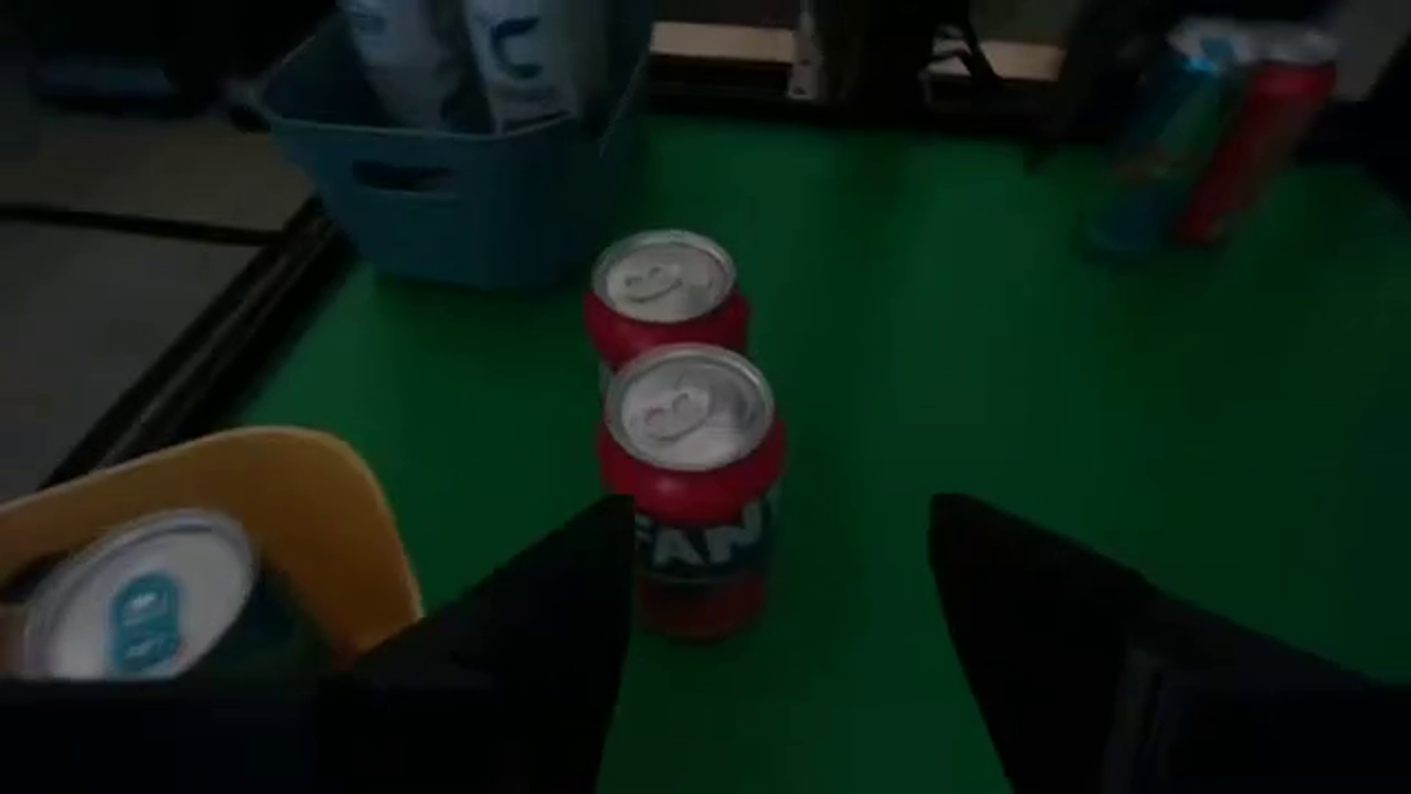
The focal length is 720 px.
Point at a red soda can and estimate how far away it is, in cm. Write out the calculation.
Pixel: (693, 428)
Opposite edges: (611, 491), (777, 491)
Apparent span = 777 - 611 = 166 px
Real span ~ 5.5 cm
Depth = focal length * real span / apparent span = 720 * 5.5 / 166 = 23.9 cm
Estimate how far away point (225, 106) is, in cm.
227.1
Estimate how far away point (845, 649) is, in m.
0.305
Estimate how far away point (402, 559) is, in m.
0.233
